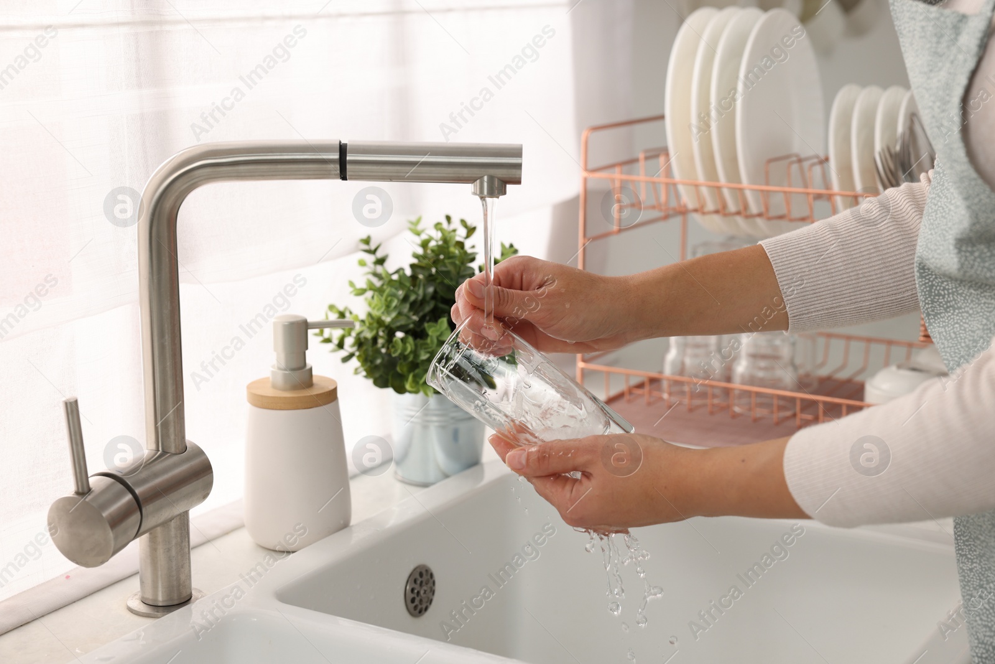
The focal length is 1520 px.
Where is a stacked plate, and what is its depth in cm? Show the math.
Position in the image: (741, 112)
Opposite edges: (735, 234), (745, 7)
Size in the image = sqrt((745 - 735)^2 + (234 - 7)^2) = 227 px
Real size: about 23.1 cm
Distance = focal length * real size / size in the image = 1520 * 23.1 / 227 = 154.7 cm
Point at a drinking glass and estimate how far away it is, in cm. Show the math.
Position in the image: (517, 390)
Opposite edges: (436, 355), (631, 432)
Size in the image = sqrt((631 - 436)^2 + (432 - 355)^2) = 210 px
Real size: about 14.3 cm
Distance = focal length * real size / size in the image = 1520 * 14.3 / 210 = 103.5 cm
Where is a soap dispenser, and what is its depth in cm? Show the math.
Position in the image: (296, 447)
Opposite edges: (293, 551), (296, 315)
Size in the image = sqrt((296 - 293)^2 + (551 - 315)^2) = 236 px
Real size: about 18.4 cm
Distance = focal length * real size / size in the image = 1520 * 18.4 / 236 = 118.5 cm
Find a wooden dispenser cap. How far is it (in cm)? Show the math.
Position in the image: (291, 396)
Opposite edges: (246, 396), (337, 393)
Size in the image = sqrt((337 - 246)^2 + (396 - 393)^2) = 91 px
Real size: about 7.1 cm
Distance = focal length * real size / size in the image = 1520 * 7.1 / 91 = 118.6 cm
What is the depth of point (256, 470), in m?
1.19
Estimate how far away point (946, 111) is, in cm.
88.8
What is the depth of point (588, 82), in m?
1.82
